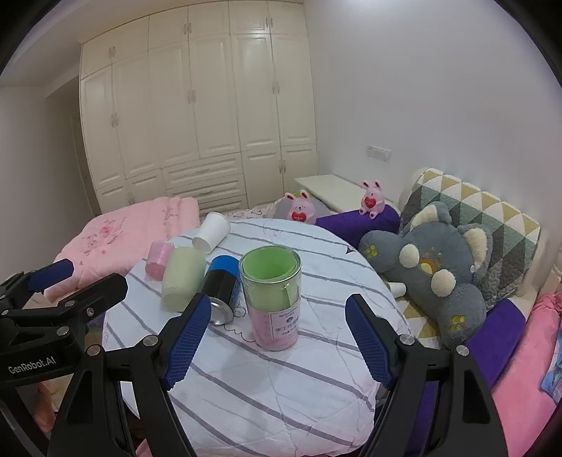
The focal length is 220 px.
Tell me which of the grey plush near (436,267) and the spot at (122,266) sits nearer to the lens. Comparing how far the grey plush near (436,267) and the spot at (122,266) are from the camera, the nearer is the grey plush near (436,267).
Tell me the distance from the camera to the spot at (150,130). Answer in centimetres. The camera sees the spot at (150,130) at a depth of 157.6 cm.
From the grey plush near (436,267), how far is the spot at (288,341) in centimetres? Going straight from the grey plush near (436,267) to the spot at (288,341) covers 63.0 cm.
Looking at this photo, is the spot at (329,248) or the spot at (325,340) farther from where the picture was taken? Comparing the spot at (329,248) with the spot at (325,340), the object at greater depth is the spot at (329,248).
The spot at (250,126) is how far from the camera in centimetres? The image puts the spot at (250,126) at a depth of 185.5 cm.
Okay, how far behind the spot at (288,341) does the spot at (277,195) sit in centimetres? Compared with the spot at (288,341), the spot at (277,195) is farther from the lens by 200.4 cm.
